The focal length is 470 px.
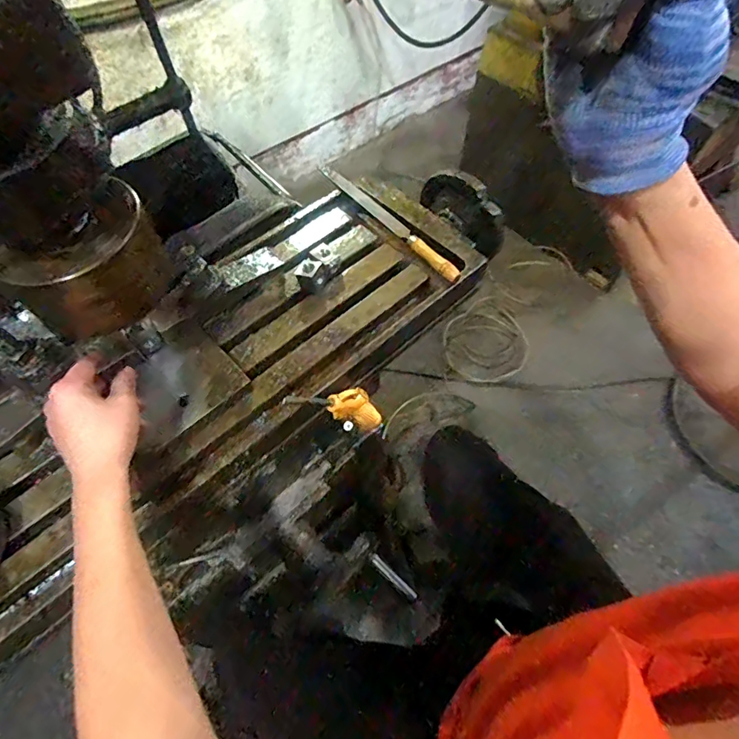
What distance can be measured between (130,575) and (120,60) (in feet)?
5.01

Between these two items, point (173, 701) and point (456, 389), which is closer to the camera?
point (173, 701)

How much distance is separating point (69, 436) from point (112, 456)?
0.04 meters

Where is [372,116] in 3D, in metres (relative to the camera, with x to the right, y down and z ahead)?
(0.011, -1.114, 2.042)

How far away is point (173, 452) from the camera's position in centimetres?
47.2

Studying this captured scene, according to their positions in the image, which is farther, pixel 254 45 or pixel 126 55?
pixel 254 45

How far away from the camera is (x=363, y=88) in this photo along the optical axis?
188.8cm

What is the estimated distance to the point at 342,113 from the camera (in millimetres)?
1945

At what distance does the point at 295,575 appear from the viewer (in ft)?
2.05

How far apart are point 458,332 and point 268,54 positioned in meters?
1.14

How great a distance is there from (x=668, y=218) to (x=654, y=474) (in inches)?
51.24

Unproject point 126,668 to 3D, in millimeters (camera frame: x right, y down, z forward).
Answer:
(-140, 171, 272)

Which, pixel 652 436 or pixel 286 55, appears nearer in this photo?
pixel 652 436

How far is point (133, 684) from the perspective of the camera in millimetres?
267

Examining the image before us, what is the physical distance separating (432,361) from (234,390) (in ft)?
3.44

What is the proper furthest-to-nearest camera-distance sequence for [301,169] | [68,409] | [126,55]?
[301,169] > [126,55] > [68,409]

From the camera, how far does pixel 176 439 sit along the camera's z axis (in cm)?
47.6

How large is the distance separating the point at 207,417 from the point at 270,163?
5.390ft

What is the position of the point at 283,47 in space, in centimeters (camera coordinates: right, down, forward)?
(-29.4, -110.4, 157.4)

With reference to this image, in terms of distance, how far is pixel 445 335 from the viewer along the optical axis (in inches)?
58.55

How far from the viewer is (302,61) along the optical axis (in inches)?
65.06

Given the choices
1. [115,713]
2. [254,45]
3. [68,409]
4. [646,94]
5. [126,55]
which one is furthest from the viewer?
[254,45]

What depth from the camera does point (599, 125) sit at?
0.785ft
